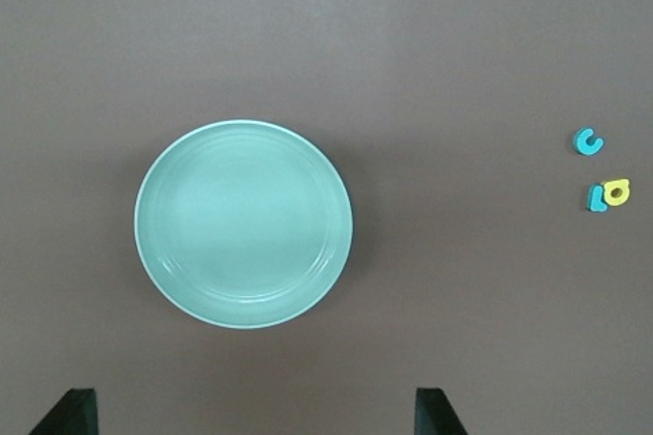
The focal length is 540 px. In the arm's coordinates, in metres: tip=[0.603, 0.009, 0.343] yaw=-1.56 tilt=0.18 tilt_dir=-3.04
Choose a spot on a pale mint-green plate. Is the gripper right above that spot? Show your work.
Pale mint-green plate: pixel (242, 218)
Where the gripper would land: (274, 166)
Error right in the picture: about -0.032 m
Error up in the picture: about -0.049 m
Picture right, in the arm's axes = (cos(yaw), sin(yaw)) = (cos(-1.56), sin(-1.56)) = (0.011, -1.000)
Picture up, in the arm's axes = (-sin(yaw), cos(yaw)) = (1.000, 0.011)
Move = error right * picture right + error up * picture up = -0.032 * (0.011, -1.000) + (-0.049) * (1.000, 0.011) = (-0.049, 0.031) m
Target = tip + move = (0.603, 0.009) + (-0.049, 0.031) = (0.554, 0.040) m
Distance to move = sqrt((-0.049)^2 + 0.031^2) = 0.058 m
Lined up (within 0.02 m)? 0.058 >= 0.02, so no
